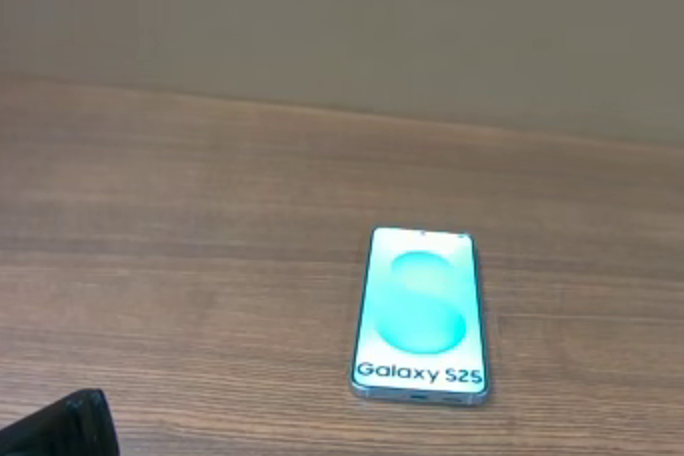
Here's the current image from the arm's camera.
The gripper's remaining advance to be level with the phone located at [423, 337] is 211 millimetres.
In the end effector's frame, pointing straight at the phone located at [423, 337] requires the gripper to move down.
